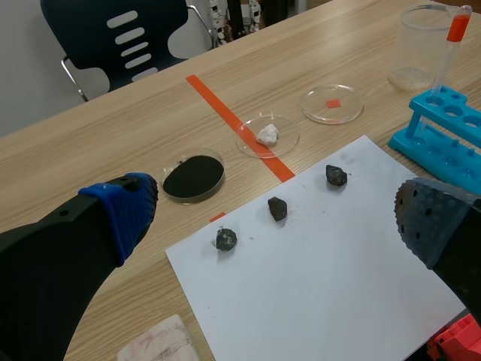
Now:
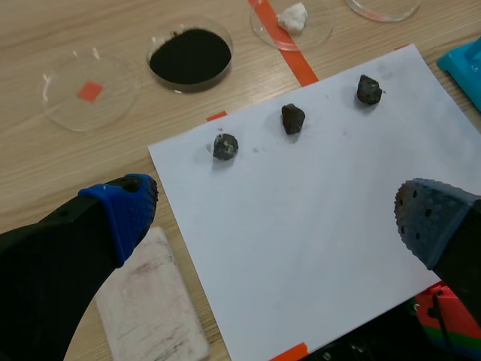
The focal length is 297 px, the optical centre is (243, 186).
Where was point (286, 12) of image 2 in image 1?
[261, 132]
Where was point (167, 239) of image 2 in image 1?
[184, 324]
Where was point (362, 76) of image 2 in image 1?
[327, 165]
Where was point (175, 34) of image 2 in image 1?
[181, 163]
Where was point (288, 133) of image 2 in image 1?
[276, 220]
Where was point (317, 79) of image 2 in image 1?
[294, 174]
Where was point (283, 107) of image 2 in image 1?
[268, 201]
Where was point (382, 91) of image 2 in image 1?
[347, 174]
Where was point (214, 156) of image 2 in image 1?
[217, 248]
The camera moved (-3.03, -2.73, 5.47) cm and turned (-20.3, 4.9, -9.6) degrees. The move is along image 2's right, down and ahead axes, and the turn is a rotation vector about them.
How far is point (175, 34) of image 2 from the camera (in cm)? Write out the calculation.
In image 1: (181, 163)
Lens distortion: small
Corrected for the turn = (181, 163) rotated by (20.3, -4.9, 9.6) degrees = (161, 33)
Shift in x = 161 - 175 = -14 px
Pixels from centre = 161 - 243 = -82 px
Depth = (focal length * move right - pixels from centre * move ahead) / shift = (297 * (-3.03) - (-82) * 5.47) / (-14) = (-899.91 - (-448.54)) / (-14) = -451.37 / (-14) = 32.2 cm
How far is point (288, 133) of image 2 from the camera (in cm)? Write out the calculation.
In image 1: (276, 220)
Lens distortion: small
Corrected for the turn = (276, 220) rotated by (20.3, -4.9, 9.6) degrees = (253, 117)
Shift in x = 253 - 288 = -35 px
Pixels from centre = 253 - 243 = 10 px
Depth = (focal length * move right - pixels from centre * move ahead) / shift = (297 * (-3.03) - 10 * 5.47) / (-35) = (-899.91 - 54.7) / (-35) = -954.61 / (-35) = 27.3 cm
